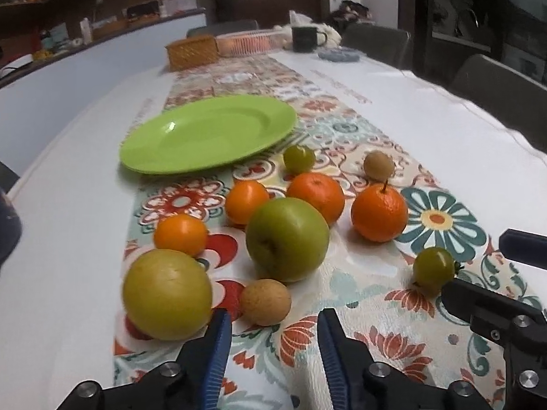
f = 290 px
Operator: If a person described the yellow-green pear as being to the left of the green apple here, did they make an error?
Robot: no
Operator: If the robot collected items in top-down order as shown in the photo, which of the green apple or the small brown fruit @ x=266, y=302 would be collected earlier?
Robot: the green apple
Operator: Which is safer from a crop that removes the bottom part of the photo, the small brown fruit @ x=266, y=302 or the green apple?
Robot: the green apple
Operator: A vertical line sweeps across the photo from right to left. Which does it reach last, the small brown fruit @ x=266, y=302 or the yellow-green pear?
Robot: the yellow-green pear
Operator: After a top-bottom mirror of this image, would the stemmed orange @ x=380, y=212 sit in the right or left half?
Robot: right
